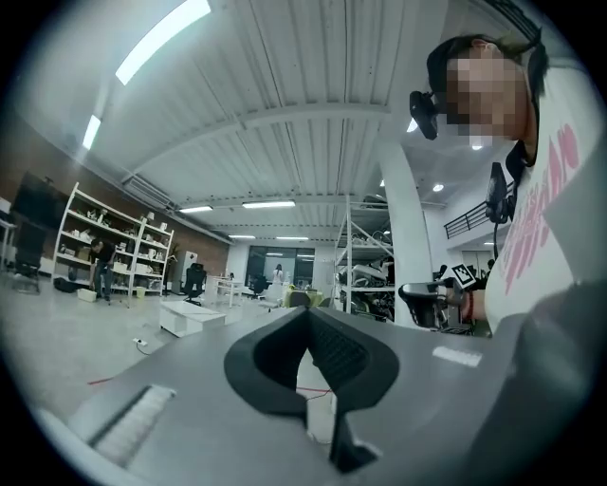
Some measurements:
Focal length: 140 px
> Work out how far the point at x=285, y=160 is from the camera's viewpoint. Use m.
2.16m
> Work out how far the point at x=229, y=142 is from the camera's viewpoint. Use m.
1.76m
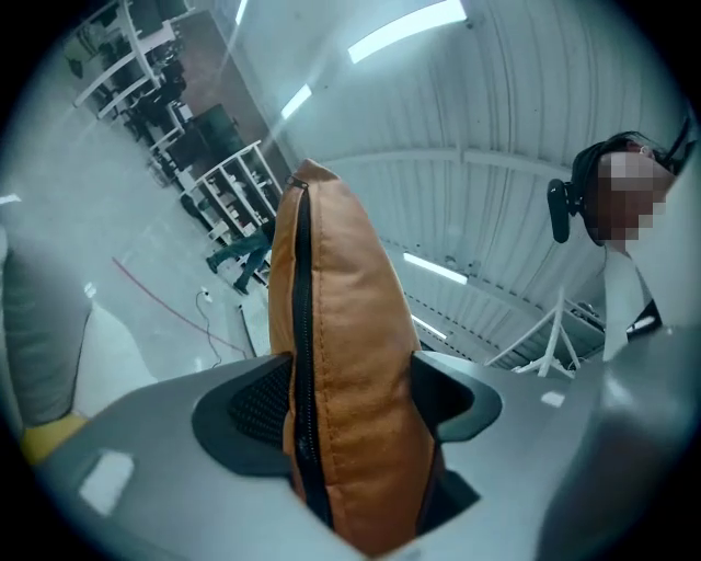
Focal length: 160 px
> Work out how far the point at x=278, y=133 is from the camera's viewpoint. Use m.
3.14m
> Work out how far the point at x=376, y=162 is from the camera's viewpoint. Use m.
2.32m
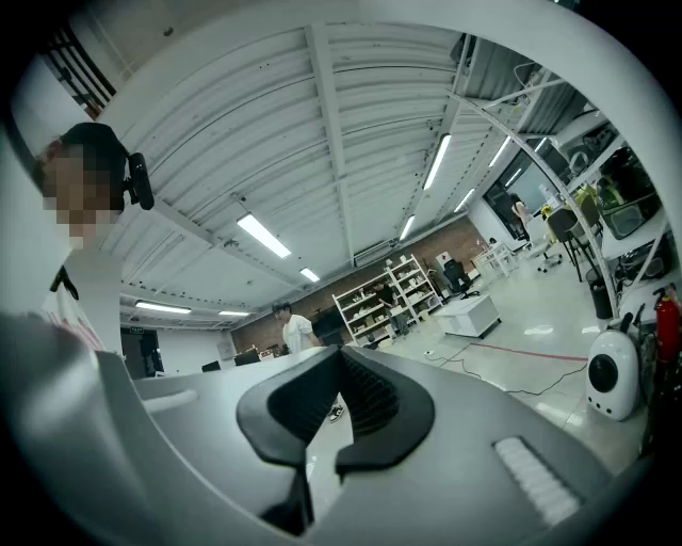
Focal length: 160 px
> Work out how far the point at x=212, y=155 is from the camera's viewpoint. Use m.
1.12m
> Work out how far the point at x=389, y=228 is from the camera's viewpoint. Use m.
4.62m
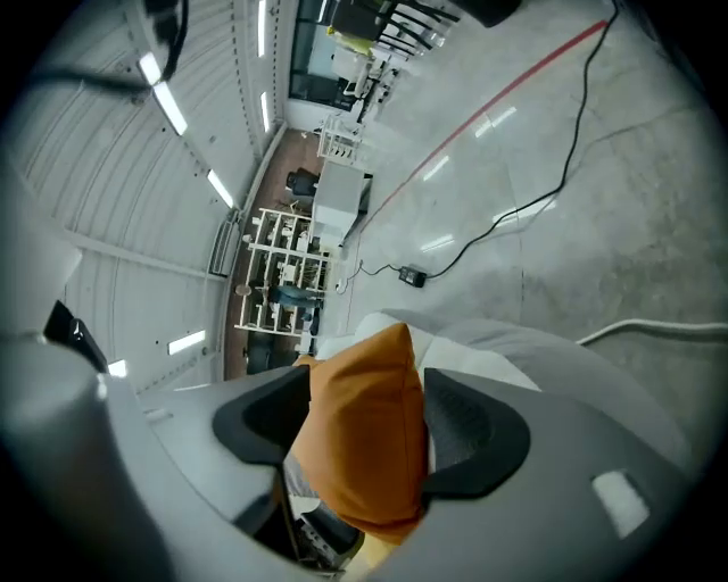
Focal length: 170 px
> Work out how far the point at x=315, y=144 is from the camera's viewpoint. Use m.
4.58m
> Work out how far the point at x=269, y=316 is from the camera's viewpoint. Use m.
3.99m
